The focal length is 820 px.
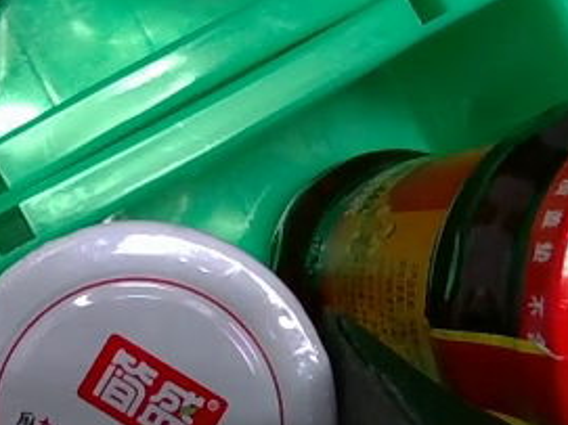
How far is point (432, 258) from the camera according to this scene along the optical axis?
12.8 centimetres

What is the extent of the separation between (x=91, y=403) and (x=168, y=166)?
5.1cm

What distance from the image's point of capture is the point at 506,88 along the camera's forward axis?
19.8cm

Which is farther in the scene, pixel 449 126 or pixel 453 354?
pixel 449 126

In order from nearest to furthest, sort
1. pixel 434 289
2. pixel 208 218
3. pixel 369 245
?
pixel 434 289
pixel 369 245
pixel 208 218

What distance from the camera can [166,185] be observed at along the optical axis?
0.500 ft

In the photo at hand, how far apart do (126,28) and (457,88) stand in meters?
0.088

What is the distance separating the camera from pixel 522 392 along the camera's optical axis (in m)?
0.107

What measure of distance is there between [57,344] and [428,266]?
0.057 m

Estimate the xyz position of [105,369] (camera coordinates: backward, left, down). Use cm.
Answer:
(-11.4, 2.5, 2.2)

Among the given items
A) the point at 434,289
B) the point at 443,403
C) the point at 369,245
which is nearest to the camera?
the point at 443,403

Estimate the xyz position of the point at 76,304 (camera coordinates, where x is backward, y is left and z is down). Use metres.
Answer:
(-0.115, 0.030, 0.013)

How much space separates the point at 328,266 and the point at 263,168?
0.059m

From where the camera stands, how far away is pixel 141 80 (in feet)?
0.490

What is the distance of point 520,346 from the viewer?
0.346 ft

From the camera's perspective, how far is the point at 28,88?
21.4cm

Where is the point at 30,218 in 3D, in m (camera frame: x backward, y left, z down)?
(-0.141, 0.045, 0.001)

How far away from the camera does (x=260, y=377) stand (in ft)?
0.387

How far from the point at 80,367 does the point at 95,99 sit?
55 mm

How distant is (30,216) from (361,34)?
0.071m

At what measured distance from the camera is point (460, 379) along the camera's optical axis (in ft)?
0.393

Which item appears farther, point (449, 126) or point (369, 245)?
point (449, 126)
